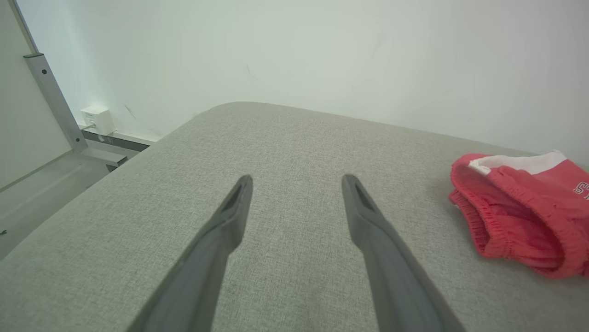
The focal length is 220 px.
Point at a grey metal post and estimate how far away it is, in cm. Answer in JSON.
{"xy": [54, 101], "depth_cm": 70.2}
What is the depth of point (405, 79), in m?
0.530
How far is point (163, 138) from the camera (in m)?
0.361
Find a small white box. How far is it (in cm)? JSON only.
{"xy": [97, 119], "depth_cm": 80.9}
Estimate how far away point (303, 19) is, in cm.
51.2
